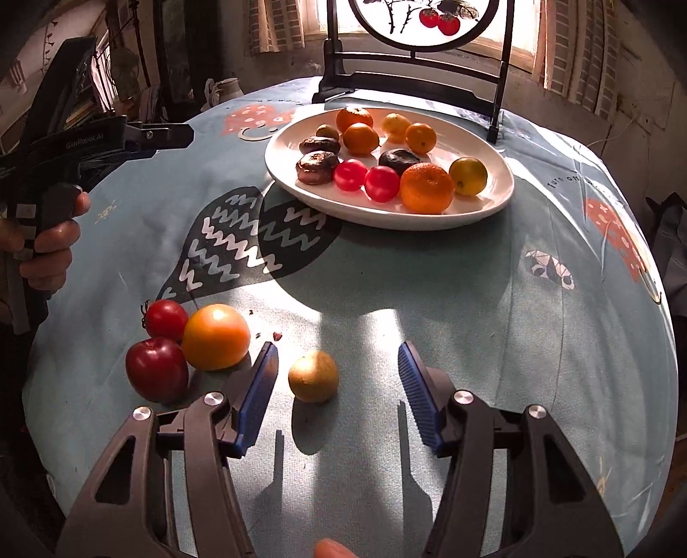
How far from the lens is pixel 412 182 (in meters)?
0.188

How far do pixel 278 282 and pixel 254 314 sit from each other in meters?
0.029

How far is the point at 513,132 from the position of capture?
1.238 ft

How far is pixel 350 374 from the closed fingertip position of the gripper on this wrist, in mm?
16

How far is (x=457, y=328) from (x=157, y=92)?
2161 millimetres

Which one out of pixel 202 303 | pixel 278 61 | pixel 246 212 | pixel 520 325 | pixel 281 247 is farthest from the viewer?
pixel 278 61

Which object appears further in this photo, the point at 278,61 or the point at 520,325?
the point at 278,61

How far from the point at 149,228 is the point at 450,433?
312 mm

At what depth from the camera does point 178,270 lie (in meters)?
0.191

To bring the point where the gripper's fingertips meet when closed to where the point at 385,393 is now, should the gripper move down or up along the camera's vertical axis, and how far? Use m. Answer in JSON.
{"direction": "down", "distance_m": 0.022}

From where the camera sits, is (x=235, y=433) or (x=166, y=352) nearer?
(x=235, y=433)

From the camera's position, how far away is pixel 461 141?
0.278 metres

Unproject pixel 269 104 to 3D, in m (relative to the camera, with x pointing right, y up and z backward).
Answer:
(-0.145, 0.355, -0.436)

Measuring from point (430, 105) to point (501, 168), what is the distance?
0.324m

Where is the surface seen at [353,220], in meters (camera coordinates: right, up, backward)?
(0.009, 0.042, -0.181)

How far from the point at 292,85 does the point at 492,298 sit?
0.717m

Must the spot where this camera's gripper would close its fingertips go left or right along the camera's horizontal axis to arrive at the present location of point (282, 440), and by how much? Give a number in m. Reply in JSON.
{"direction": "left", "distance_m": 0.031}

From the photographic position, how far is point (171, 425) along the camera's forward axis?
63mm

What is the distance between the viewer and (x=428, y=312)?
156 millimetres

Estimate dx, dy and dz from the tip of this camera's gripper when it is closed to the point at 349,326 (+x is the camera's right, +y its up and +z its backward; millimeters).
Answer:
(4, 9, -26)

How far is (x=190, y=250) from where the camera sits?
0.671 ft

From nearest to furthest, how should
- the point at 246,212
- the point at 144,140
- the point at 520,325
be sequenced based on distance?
the point at 144,140 → the point at 520,325 → the point at 246,212

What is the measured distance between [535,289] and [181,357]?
234 millimetres

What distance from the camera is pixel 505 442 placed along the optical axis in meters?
0.059

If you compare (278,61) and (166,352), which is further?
(278,61)

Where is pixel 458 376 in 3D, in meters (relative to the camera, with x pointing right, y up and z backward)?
(0.066, -0.054, -0.130)

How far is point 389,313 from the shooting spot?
0.509 ft
